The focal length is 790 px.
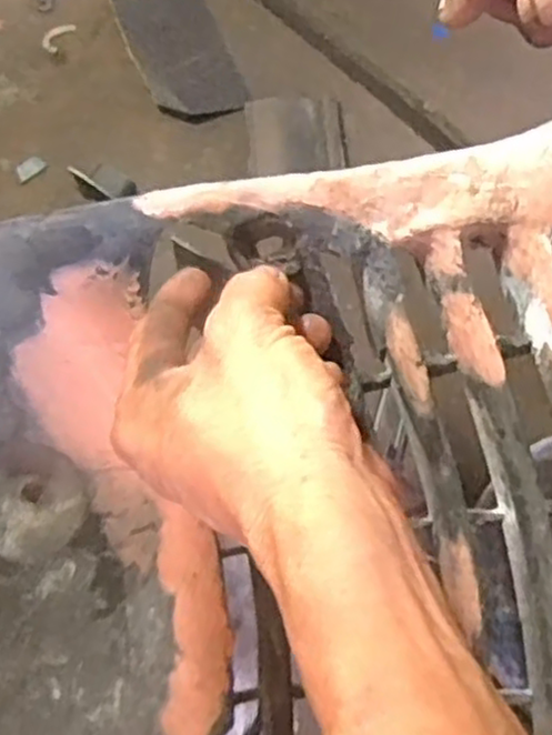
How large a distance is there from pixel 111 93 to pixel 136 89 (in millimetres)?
18

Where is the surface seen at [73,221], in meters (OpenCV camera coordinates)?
(-0.084, -0.061, 0.321)

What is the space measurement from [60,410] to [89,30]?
1.049 feet

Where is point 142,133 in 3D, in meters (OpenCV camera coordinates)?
(-0.093, -0.163, 0.530)

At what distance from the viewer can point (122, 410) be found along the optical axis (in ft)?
0.90

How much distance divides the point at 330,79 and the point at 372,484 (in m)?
0.40

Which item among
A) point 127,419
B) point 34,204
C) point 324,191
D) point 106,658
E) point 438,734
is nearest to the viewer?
point 438,734

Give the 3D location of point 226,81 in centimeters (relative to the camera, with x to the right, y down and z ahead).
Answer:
(-3.5, -20.3, 53.8)

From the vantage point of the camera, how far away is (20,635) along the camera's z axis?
40.6 centimetres

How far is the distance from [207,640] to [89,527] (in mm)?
78

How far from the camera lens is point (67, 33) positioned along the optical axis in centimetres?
54.6

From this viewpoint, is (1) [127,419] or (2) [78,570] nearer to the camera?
(1) [127,419]

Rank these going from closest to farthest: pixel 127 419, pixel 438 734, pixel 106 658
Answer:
pixel 438 734 → pixel 127 419 → pixel 106 658

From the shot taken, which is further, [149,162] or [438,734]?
[149,162]

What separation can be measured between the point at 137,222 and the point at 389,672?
0.19m

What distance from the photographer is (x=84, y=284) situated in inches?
13.35

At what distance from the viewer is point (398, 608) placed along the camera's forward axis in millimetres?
216

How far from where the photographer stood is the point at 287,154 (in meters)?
0.53

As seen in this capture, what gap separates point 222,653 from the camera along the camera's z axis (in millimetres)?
364

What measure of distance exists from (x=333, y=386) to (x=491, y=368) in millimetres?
73

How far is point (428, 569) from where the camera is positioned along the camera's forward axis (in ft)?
0.77

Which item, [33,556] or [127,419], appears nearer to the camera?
[127,419]

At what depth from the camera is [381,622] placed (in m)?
0.21
